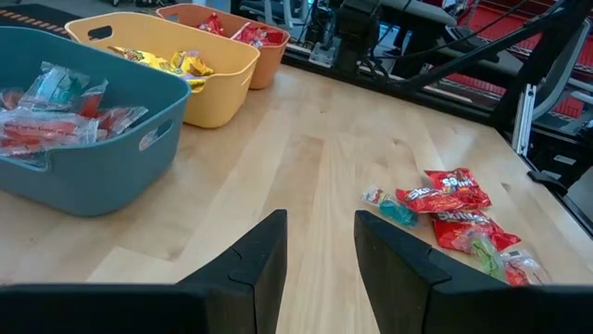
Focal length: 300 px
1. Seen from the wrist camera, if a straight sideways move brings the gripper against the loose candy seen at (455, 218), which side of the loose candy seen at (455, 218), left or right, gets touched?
left
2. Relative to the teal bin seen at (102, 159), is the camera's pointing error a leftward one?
no
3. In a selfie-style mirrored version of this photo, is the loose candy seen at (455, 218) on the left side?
yes
